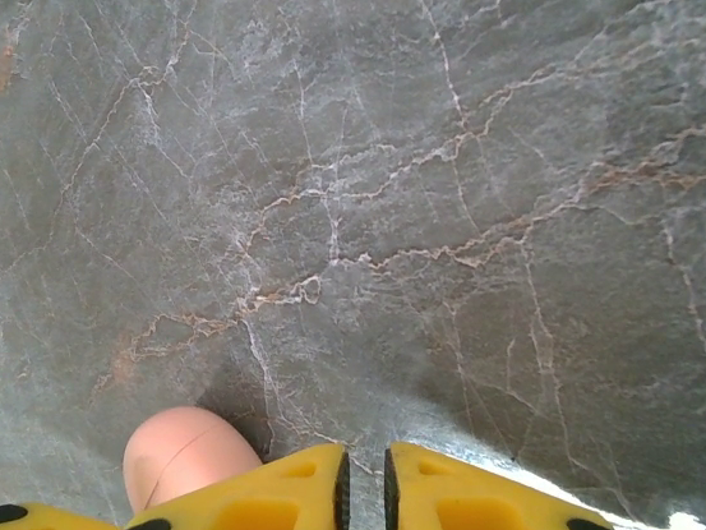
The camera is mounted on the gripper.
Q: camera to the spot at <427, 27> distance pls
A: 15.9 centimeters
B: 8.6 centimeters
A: B: 8.6 centimeters
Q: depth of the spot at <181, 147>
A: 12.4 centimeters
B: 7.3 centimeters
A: A: 12.4 centimeters
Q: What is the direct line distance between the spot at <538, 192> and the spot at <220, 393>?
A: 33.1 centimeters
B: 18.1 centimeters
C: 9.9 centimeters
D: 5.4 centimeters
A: C: 9.9 centimeters
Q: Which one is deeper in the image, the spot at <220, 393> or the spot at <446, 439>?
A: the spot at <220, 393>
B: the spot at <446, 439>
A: A: the spot at <220, 393>
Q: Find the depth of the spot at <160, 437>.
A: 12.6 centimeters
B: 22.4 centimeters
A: A: 12.6 centimeters
